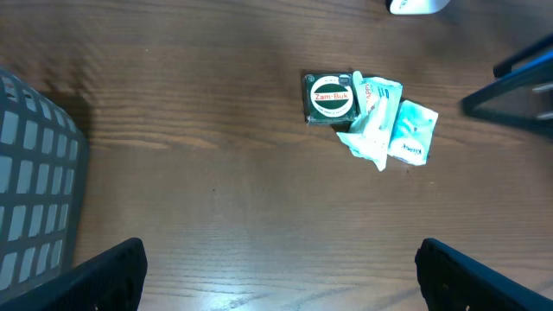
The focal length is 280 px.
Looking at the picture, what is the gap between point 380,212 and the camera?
37.1cm

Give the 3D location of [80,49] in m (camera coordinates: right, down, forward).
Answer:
(-0.261, -0.141, 0.365)

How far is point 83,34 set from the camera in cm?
36.9

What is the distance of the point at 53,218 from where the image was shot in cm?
27.5

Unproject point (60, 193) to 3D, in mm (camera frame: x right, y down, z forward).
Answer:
(-222, 37, 282)

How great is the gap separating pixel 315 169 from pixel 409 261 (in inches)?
6.71

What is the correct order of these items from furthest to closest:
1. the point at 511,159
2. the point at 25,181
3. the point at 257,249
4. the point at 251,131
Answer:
the point at 511,159, the point at 251,131, the point at 257,249, the point at 25,181

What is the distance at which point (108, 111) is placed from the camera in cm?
35.6

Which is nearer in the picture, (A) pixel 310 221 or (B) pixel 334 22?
(A) pixel 310 221

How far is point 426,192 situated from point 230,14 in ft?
1.21

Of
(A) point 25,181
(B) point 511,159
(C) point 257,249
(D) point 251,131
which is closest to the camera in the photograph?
(A) point 25,181

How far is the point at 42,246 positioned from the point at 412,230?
0.41m

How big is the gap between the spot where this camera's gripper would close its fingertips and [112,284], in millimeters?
49

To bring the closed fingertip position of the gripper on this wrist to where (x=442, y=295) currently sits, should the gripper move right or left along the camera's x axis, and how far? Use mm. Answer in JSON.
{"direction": "right", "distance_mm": 49}

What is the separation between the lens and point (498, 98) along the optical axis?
0.22 m

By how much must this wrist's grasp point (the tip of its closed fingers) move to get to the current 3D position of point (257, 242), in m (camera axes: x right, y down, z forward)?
(-0.025, 0.073, 0.254)

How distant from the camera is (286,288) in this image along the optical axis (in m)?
0.34

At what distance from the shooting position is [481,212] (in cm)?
38.4

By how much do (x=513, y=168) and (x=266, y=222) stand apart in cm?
36.2

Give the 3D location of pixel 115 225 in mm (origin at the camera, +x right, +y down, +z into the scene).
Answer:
(-197, 83, 336)

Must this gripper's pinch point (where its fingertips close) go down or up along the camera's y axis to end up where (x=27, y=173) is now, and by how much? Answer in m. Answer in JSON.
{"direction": "up", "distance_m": 0.020}

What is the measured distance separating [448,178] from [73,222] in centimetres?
48.2

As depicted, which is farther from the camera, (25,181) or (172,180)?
(172,180)

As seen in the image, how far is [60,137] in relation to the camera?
10.70 inches

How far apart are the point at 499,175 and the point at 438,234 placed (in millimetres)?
129

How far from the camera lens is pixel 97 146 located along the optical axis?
1.142 ft

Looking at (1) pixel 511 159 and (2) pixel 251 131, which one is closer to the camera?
(2) pixel 251 131
